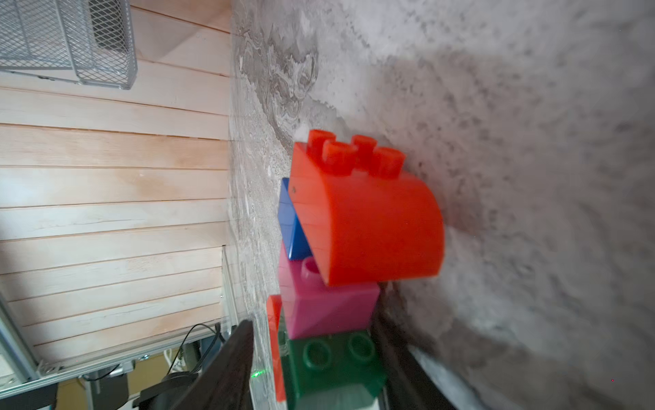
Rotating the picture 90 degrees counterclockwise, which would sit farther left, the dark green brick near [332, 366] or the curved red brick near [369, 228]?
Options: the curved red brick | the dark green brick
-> the curved red brick
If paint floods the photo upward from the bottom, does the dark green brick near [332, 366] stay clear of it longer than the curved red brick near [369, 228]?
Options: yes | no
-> no
